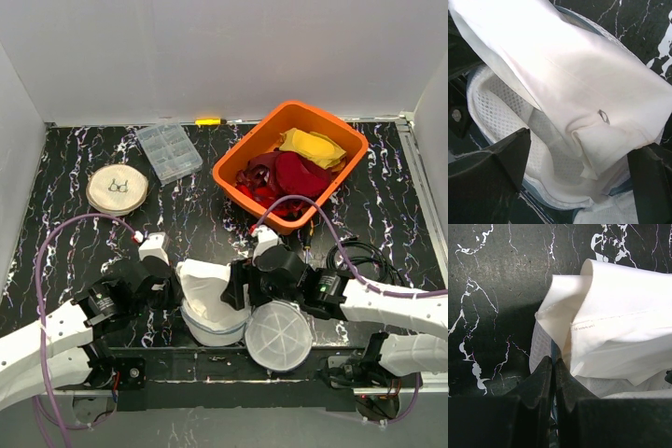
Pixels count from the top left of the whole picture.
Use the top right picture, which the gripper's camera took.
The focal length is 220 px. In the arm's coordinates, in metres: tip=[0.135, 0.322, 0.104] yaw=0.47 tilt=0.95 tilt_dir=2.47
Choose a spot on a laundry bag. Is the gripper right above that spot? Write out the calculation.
Laundry bag: at (497, 112)
Where the gripper would land: (576, 133)
Offset right in the picture ≈ -0.089 m
Offset up in the picture ≈ 0.010 m
Picture right, in the arm's axes = (cos(yaw), sin(yaw)) = (cos(0.47), sin(0.47)) = (0.892, 0.453)
Picture up, in the arm's axes = (-sin(yaw), cos(yaw)) = (-0.453, 0.892)
Move = offset right · picture right + offset up · picture up = -0.089 · (0.892, 0.453) + 0.010 · (-0.453, 0.892) = (-0.084, -0.031) m
Goal = tip + move = (0.135, 0.322) + (-0.084, -0.031) = (0.051, 0.291) m
Distance to move = √((-0.084)² + (-0.031)²) = 0.090 m
Lined up (within 0.02 m)? 0.090 ≥ 0.02, so no
